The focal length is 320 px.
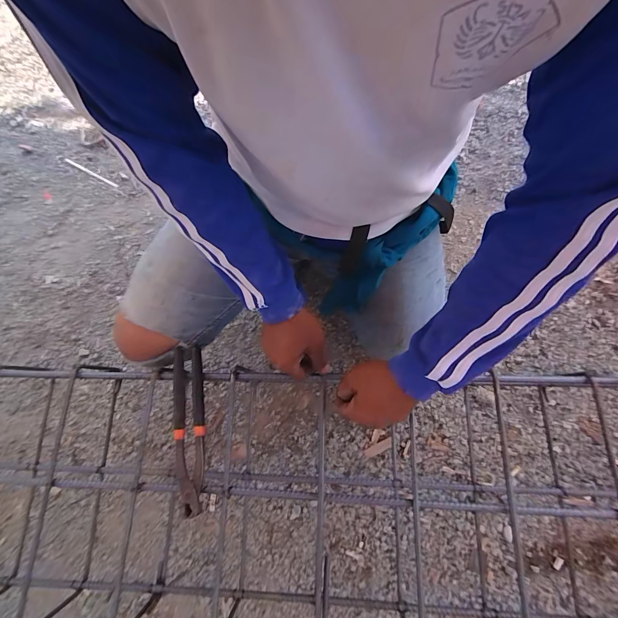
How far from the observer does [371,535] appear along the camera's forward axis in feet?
2.141

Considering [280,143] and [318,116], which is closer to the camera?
[318,116]

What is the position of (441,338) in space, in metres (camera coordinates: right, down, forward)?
(0.137, 0.030, 0.333)

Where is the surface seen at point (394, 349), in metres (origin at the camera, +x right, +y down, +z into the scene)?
(0.153, 0.072, 0.575)

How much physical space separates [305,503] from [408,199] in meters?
0.619

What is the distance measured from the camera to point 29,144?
0.902 m

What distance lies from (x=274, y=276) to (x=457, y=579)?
0.697m

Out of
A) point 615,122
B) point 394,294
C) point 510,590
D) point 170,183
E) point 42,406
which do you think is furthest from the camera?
point 42,406

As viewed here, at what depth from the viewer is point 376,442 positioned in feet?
2.251

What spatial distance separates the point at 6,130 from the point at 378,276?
3.846 feet

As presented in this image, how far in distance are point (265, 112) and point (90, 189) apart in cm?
85.6

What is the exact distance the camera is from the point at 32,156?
0.894 metres

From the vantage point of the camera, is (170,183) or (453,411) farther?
(453,411)

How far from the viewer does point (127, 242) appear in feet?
2.692

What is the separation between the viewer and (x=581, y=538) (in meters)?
0.636

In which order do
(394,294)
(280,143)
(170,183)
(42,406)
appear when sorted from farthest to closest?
(42,406)
(394,294)
(170,183)
(280,143)

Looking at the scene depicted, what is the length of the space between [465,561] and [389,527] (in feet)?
0.508

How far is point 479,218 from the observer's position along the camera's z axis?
2.520ft

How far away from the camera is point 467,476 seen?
65.1cm

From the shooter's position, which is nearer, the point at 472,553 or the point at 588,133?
the point at 588,133

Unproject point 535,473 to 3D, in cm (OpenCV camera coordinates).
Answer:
(46.6, 34.0, 66.4)

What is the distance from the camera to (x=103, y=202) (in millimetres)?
854

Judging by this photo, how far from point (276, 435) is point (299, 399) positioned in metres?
0.091
